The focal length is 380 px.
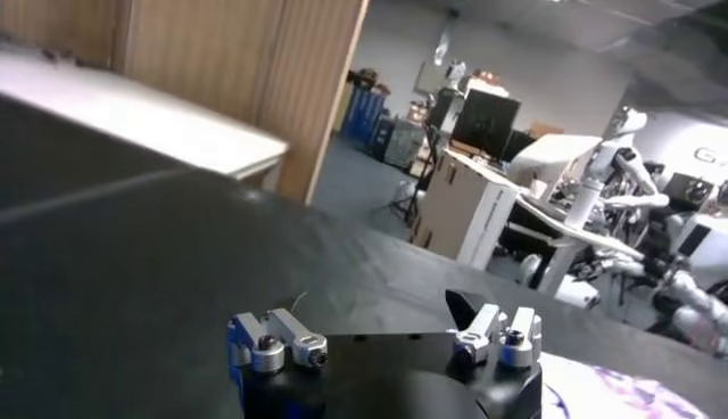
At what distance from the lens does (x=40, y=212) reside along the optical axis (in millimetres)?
368

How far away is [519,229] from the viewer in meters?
3.85

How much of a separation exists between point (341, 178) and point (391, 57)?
9.563ft

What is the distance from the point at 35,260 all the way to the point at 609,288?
435.3 centimetres

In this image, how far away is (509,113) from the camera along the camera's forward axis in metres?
2.11

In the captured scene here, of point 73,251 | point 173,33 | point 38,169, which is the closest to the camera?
point 73,251

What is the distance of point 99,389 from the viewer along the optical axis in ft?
0.73

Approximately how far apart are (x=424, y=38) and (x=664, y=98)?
3.80 m

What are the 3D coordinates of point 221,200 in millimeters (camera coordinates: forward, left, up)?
(546, 210, 14)

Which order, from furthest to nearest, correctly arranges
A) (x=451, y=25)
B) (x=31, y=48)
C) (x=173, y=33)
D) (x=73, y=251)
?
(x=451, y=25)
(x=173, y=33)
(x=31, y=48)
(x=73, y=251)

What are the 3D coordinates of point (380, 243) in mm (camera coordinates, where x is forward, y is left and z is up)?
(603, -26, -52)

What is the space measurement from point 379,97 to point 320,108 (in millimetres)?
5378

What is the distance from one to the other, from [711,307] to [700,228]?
1.505 ft

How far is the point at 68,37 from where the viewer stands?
5.069ft

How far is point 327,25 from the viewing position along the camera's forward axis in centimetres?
110.5

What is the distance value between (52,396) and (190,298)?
0.401 feet

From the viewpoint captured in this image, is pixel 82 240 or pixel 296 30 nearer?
pixel 82 240

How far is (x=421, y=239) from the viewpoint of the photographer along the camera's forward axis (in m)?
1.77

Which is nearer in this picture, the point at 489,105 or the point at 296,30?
the point at 296,30

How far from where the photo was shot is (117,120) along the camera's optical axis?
0.77 m

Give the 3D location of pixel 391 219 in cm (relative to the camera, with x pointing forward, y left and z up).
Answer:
(355.1, -25.8, -8.1)

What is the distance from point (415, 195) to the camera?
146.99 inches

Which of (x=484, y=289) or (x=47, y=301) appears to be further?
(x=484, y=289)
